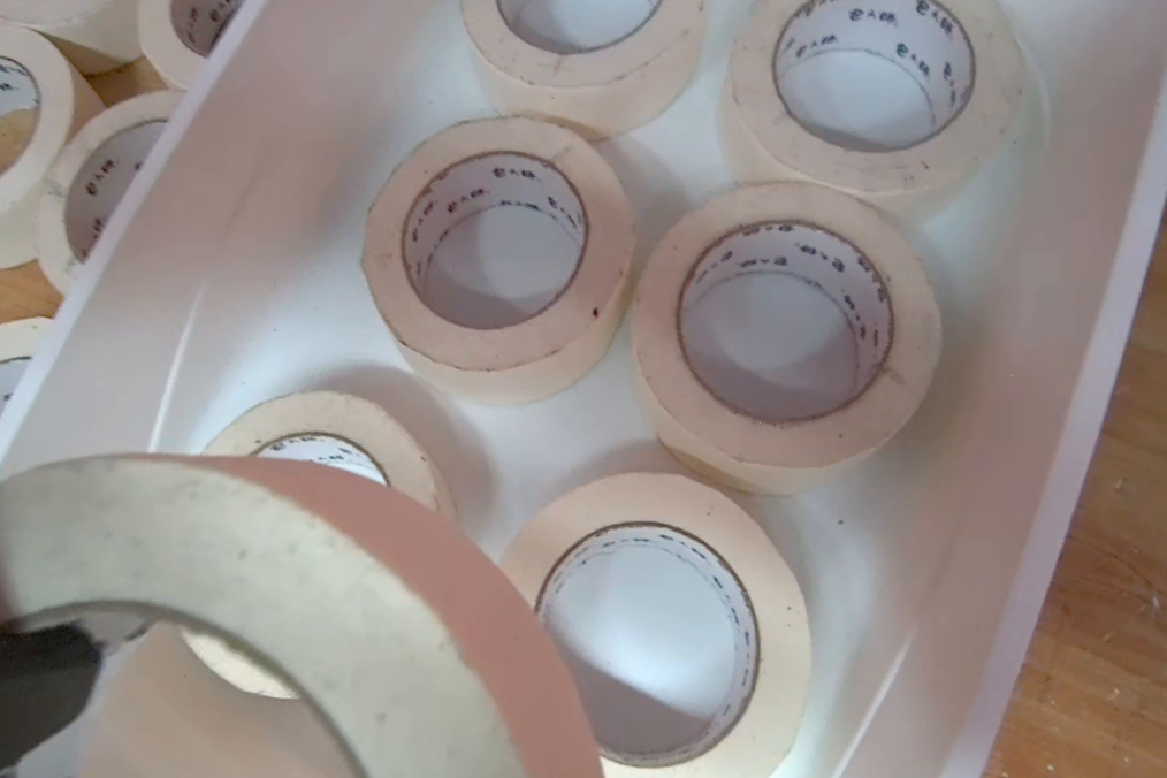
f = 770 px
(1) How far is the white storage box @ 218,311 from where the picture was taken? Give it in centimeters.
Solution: 36.0 cm, roughly.
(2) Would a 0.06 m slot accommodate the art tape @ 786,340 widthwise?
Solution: nope
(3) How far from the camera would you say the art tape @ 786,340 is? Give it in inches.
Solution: It's 13.3 in away.
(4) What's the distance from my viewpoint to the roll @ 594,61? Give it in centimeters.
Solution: About 34.8 cm from the camera.
